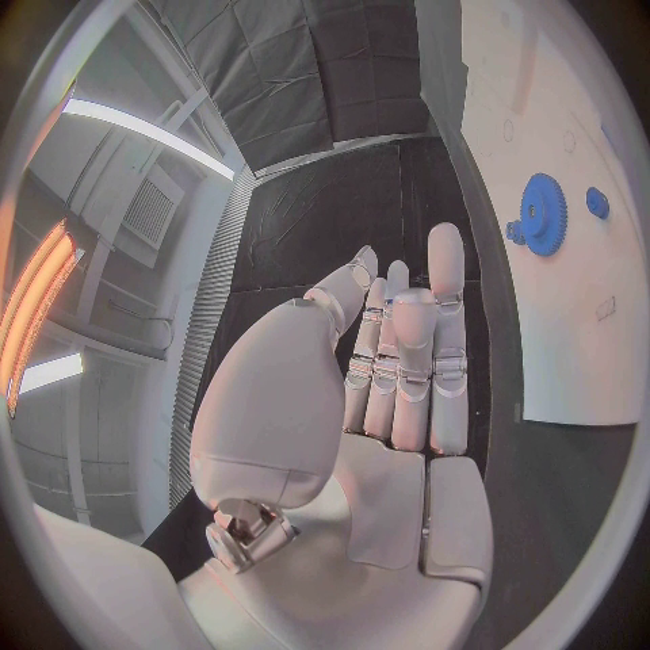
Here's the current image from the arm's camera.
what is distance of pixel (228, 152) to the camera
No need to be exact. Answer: Roughly 196 centimetres.
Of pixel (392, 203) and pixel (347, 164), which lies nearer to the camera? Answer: Pixel (392, 203).
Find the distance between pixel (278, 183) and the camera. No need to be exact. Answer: Roughly 118 centimetres.
